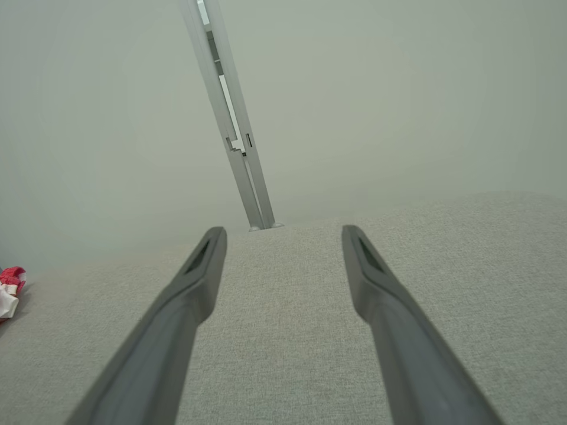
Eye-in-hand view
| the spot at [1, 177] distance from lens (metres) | 0.851 |
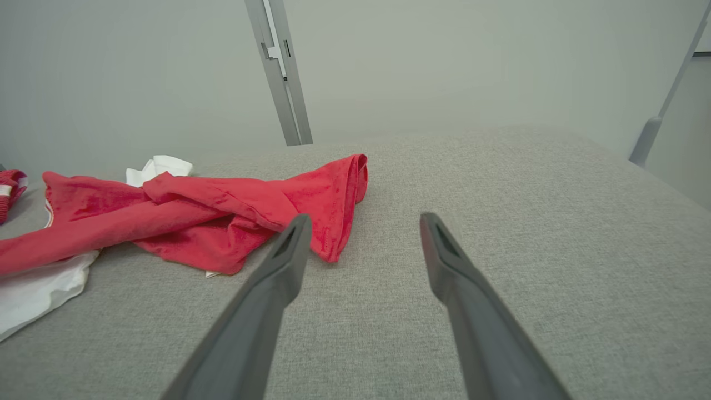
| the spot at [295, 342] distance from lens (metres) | 0.184 |
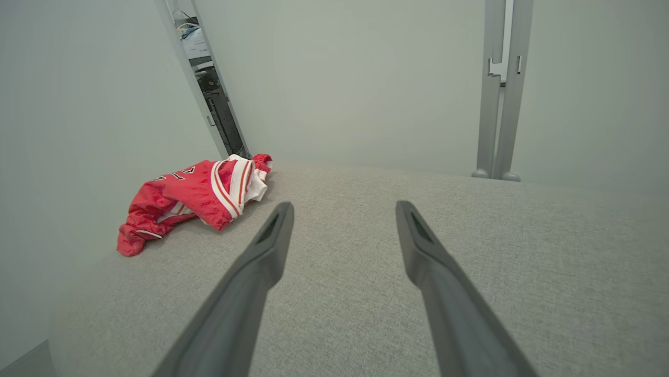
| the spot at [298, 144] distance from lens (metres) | 1.002 |
